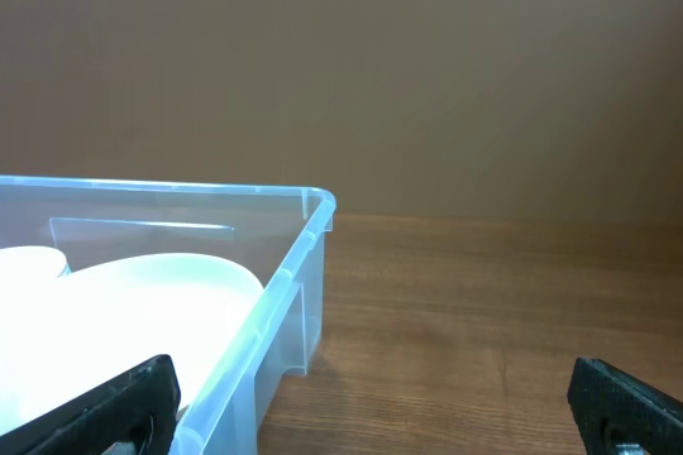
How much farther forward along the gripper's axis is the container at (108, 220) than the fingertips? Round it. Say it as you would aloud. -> Twenty-eight centimetres
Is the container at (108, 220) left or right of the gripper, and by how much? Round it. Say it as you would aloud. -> Left by twenty-six centimetres
